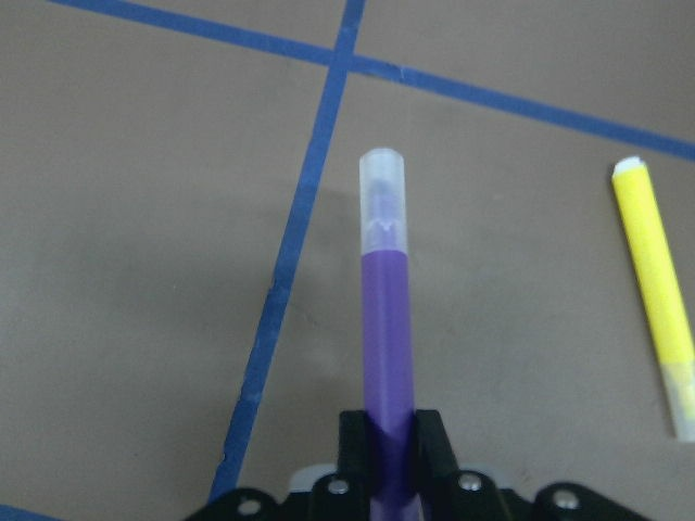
1. What's the depth to pixel (485, 72)? (Unit: mm) Return JSON.
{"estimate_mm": 268}
2. What is the depth value of pixel (580, 462)? (Unit: mm) Return JSON.
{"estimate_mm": 244}
3. How far does pixel (171, 315) lie from the point of view of this shot? (Unit: mm) Return JSON.
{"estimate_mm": 241}
